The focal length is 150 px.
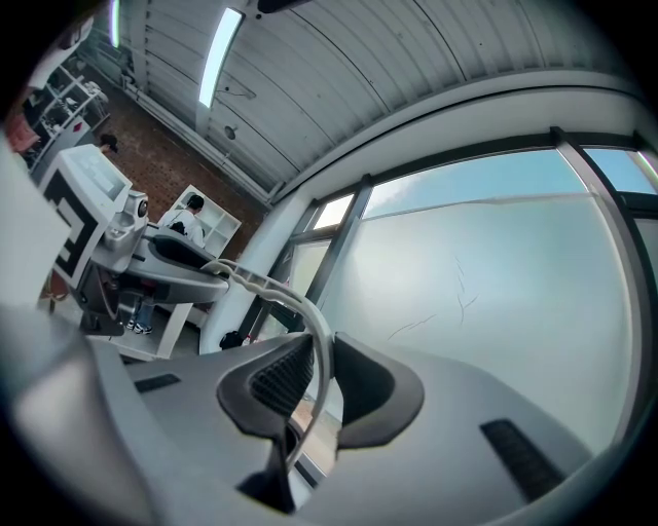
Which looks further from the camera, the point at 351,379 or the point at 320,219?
the point at 320,219

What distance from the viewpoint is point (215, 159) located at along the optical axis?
1820 mm

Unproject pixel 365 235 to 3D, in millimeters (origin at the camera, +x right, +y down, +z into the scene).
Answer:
(276, -174, 1121)

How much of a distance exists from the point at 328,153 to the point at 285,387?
6.095ft

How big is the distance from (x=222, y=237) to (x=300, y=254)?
4.479 ft

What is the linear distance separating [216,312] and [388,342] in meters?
1.941

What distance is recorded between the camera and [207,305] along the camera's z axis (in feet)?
6.795

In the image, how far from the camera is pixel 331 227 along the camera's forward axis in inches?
53.45

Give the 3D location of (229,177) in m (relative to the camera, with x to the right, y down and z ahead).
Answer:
(-1.696, -1.419, 2.242)

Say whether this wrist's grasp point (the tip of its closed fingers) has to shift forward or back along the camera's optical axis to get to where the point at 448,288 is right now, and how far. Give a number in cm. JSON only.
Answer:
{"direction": "forward", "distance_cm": 45.8}

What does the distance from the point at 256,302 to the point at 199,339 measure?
1.159 meters

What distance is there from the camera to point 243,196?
8.025 feet

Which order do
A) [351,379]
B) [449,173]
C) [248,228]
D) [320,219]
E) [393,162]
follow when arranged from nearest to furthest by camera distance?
1. [351,379]
2. [449,173]
3. [393,162]
4. [320,219]
5. [248,228]

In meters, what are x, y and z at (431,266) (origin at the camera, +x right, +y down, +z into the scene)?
(0.497, 0.036, 0.669)

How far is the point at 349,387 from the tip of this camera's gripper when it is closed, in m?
0.043

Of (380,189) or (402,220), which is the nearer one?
(402,220)

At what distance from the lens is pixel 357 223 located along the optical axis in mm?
1253

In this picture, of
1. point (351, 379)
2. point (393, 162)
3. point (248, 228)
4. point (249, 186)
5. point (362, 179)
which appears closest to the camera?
point (351, 379)

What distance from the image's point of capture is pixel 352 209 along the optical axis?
4.090 ft

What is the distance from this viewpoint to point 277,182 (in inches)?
98.55

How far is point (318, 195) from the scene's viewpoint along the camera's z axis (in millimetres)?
2030

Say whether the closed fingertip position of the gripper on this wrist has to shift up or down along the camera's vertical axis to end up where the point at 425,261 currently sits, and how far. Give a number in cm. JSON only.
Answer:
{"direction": "up", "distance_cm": 4.2}

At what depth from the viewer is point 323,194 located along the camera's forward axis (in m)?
1.971

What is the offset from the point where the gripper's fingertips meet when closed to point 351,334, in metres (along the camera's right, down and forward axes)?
(0.128, 0.343, 0.660)

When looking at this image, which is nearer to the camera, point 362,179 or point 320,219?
point 362,179

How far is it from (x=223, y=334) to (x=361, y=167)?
7.355 ft
